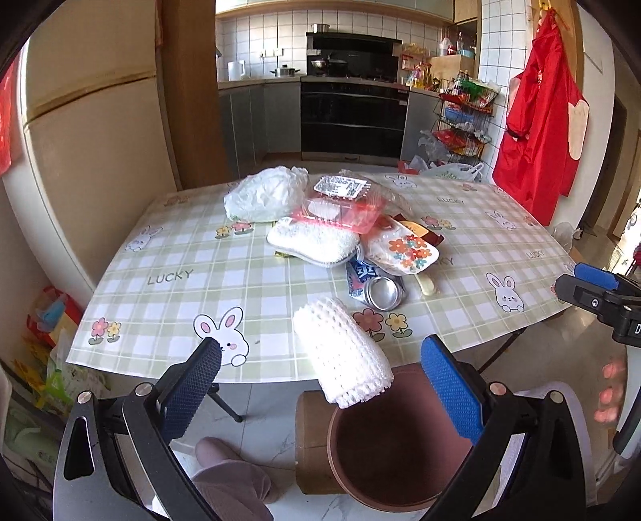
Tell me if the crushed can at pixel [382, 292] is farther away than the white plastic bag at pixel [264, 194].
No.
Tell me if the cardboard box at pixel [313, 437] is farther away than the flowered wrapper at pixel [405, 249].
Yes.
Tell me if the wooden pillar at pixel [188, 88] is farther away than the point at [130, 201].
Yes.
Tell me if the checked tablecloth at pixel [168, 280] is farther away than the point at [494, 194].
No.
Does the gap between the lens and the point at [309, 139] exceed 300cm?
No.
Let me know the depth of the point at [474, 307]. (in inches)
About 13.1in.
